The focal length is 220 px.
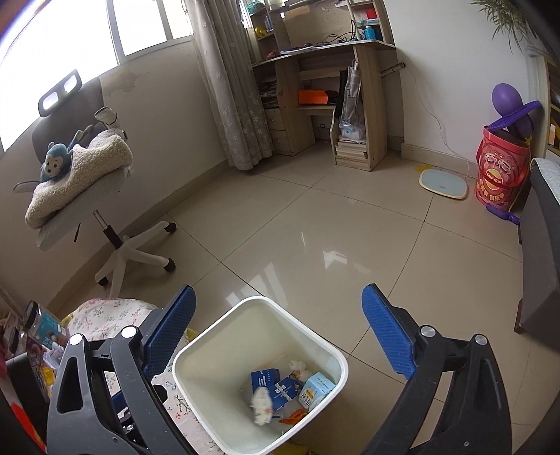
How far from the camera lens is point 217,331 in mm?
334

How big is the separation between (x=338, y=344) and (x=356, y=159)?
981mm

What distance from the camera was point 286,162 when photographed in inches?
56.04

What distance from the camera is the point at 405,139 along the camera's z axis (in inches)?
41.81

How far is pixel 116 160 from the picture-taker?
1.719ft

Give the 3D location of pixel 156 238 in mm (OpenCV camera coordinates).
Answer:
(-711, 53, 1098)

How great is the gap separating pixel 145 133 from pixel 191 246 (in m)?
0.798

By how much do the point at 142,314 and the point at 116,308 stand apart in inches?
6.87

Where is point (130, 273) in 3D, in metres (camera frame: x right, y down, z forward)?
(-0.777, 0.233, 0.909)

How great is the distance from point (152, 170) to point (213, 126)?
53.3 centimetres

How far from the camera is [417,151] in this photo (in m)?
1.039

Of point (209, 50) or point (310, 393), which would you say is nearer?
point (310, 393)

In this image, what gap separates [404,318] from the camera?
3.00 inches

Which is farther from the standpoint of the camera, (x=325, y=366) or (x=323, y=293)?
(x=323, y=293)

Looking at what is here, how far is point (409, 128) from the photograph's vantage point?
3.270 ft

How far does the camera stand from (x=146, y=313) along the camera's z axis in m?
0.389

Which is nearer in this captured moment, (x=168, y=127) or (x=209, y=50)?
(x=209, y=50)
